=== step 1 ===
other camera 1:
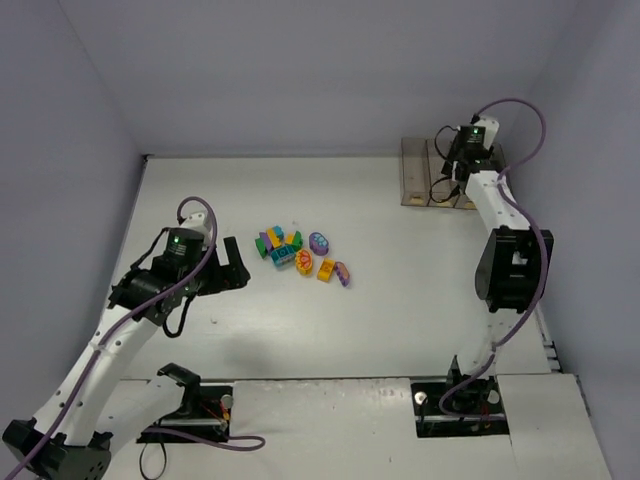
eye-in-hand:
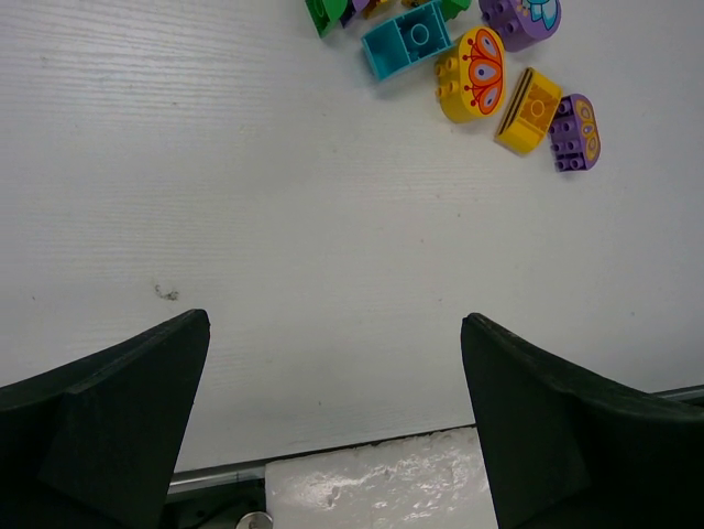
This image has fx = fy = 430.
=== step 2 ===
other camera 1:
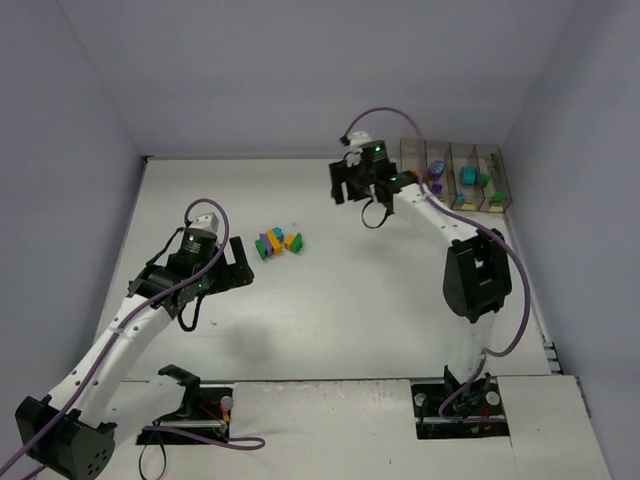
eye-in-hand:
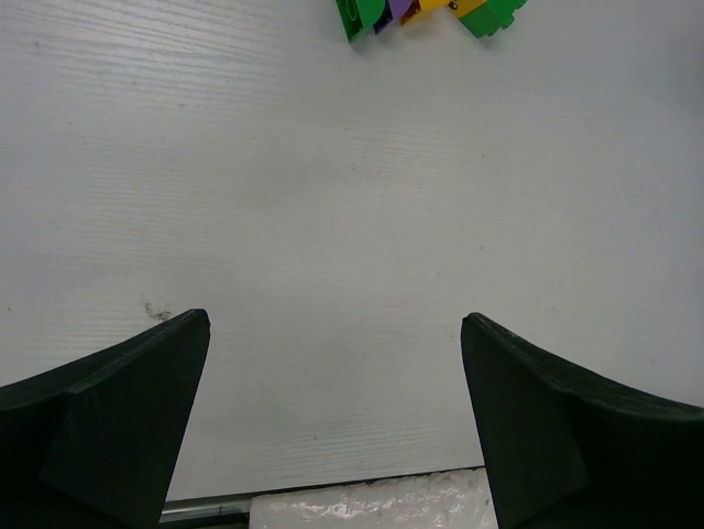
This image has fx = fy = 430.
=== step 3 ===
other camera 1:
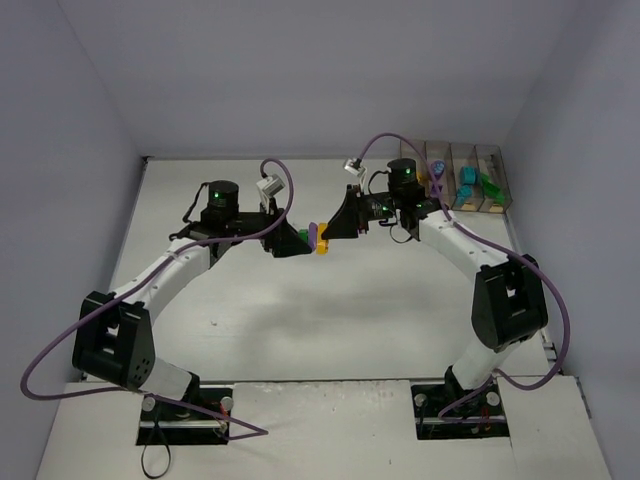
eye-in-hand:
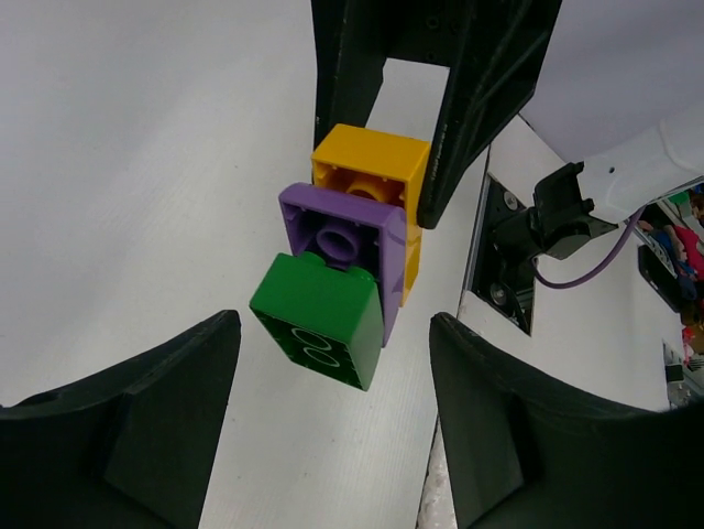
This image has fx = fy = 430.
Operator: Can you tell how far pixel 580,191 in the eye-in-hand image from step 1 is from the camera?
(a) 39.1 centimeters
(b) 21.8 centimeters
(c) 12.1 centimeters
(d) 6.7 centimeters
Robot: a
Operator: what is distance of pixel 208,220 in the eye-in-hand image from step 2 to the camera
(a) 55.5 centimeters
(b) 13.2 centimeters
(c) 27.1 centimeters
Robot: c
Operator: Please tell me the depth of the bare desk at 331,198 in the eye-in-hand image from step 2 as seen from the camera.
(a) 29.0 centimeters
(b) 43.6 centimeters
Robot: a
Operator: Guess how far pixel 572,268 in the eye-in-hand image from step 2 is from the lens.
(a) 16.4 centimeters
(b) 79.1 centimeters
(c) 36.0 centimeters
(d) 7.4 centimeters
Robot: c
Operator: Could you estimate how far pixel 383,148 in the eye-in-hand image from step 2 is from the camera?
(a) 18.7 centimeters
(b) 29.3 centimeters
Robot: b
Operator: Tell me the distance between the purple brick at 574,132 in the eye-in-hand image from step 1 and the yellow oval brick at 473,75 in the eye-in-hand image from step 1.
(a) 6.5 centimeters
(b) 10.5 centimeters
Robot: b
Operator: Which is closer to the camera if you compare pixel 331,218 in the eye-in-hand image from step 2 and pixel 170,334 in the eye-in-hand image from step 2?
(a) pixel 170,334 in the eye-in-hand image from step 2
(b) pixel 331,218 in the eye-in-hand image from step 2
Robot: a
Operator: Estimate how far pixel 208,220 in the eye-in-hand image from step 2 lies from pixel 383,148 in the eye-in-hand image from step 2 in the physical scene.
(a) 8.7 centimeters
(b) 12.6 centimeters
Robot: b
